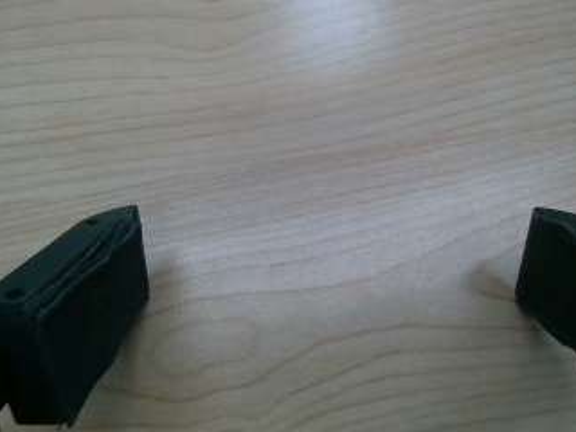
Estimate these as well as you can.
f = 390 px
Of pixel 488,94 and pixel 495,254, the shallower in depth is pixel 495,254.
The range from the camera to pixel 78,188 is 112 mm.
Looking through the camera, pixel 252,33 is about 137 mm away.
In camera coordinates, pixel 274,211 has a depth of 108 mm.
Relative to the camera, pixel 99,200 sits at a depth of 110 mm.
